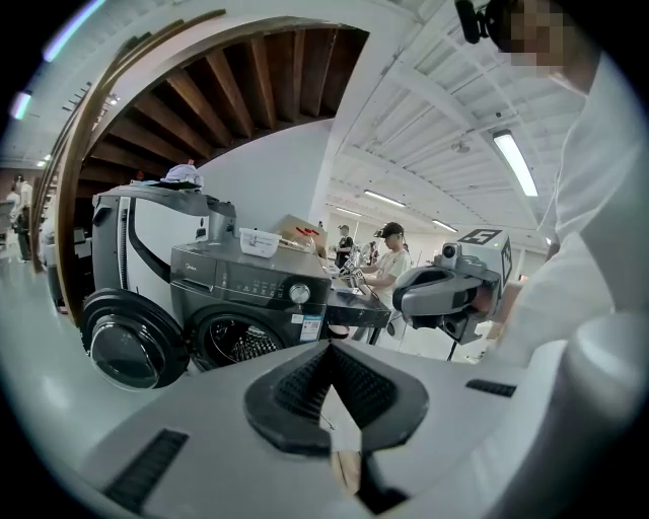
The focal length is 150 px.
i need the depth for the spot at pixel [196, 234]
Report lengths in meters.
0.69 m
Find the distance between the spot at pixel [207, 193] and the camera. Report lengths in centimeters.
148 cm
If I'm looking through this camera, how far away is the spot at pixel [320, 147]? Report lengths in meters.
1.67 m
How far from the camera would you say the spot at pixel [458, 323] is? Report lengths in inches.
6 in
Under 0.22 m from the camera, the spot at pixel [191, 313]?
no
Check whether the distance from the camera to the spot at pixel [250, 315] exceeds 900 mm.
no
